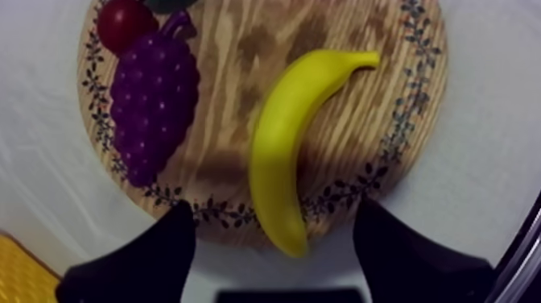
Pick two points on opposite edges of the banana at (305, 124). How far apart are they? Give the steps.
Actual span ≈ 14.0 cm
Opposite edges: (265, 232), (333, 51)
Span in the image = √((333 − 265)² + (232 − 51)²) = 193 px
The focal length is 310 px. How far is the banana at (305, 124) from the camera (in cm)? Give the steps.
Distance from the camera = focal length × actual span ÷ span in the image = 310 × 14.0 ÷ 193 = 22.5 cm
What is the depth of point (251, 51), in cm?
25.0
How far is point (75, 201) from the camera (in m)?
0.285
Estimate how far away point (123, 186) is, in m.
0.257
